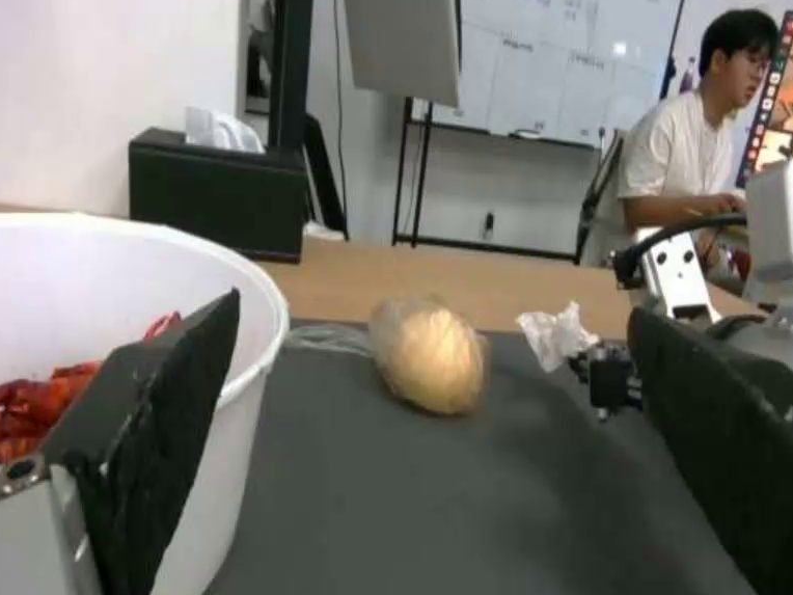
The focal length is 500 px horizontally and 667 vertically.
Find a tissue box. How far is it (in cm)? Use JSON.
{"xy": [239, 199], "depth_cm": 60.8}
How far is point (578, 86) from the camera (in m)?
2.98
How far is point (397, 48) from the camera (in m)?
1.80
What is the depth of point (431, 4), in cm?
163.1
